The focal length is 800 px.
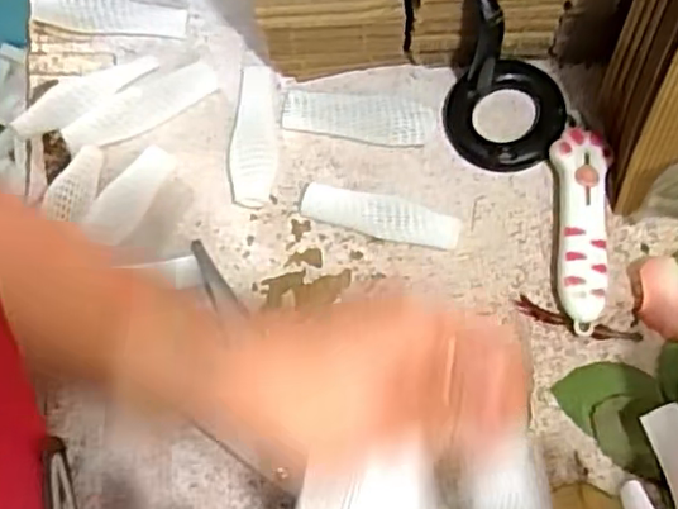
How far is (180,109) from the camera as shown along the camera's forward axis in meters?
0.48

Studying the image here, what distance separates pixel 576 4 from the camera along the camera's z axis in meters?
0.42

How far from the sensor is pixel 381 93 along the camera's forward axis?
18.44 inches

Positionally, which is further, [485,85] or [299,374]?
[485,85]

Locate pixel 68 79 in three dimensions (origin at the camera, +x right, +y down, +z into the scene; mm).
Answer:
(-161, -105, 485)

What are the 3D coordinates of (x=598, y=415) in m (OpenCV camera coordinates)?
(0.136, 0.084, 0.414)

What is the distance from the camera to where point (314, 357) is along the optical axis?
0.27m

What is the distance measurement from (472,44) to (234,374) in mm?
276

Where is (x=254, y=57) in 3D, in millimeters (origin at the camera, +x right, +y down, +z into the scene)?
(-51, -119, 487)

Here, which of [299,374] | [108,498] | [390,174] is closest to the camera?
[299,374]

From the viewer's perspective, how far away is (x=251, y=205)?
45.5 cm

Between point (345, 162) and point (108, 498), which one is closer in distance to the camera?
point (108, 498)

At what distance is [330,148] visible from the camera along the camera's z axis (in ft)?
1.54

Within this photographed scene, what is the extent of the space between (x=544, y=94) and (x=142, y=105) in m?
0.23

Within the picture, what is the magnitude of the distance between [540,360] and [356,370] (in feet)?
0.62

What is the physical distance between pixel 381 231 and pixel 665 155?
0.15m

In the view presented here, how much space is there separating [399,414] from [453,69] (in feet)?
0.91

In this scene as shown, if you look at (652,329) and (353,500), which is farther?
(652,329)

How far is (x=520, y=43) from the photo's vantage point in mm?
452

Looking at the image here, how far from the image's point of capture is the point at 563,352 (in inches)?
16.83

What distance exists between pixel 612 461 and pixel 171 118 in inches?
12.32

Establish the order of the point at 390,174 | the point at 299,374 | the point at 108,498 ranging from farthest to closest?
the point at 390,174, the point at 108,498, the point at 299,374

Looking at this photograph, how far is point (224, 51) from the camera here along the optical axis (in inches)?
19.29
